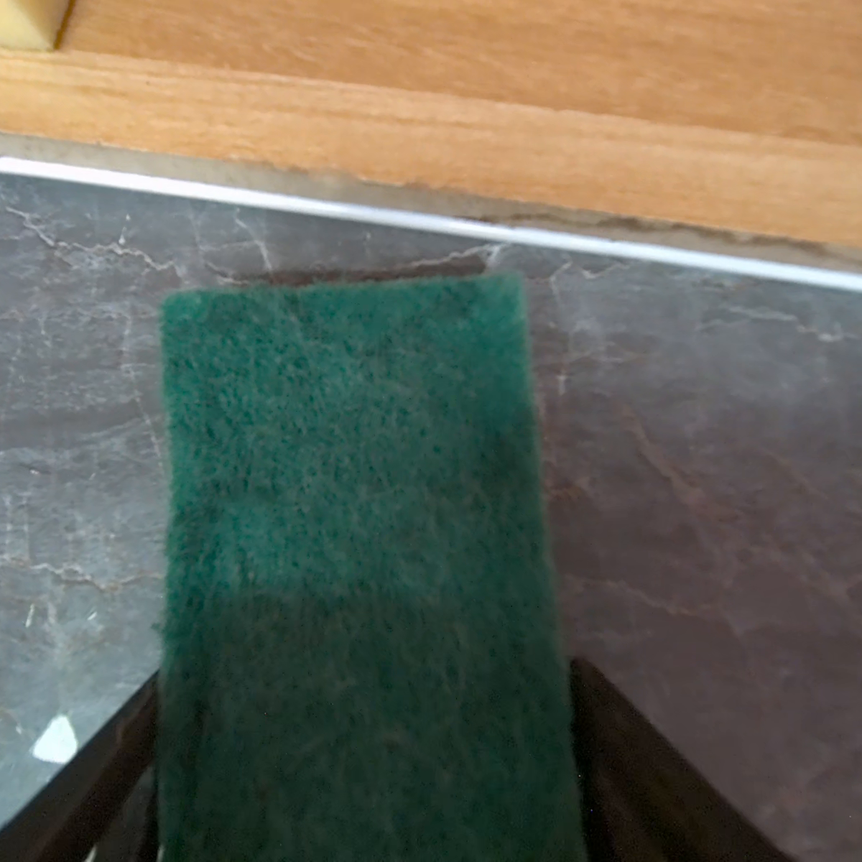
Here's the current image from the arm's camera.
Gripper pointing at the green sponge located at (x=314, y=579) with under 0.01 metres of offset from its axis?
No

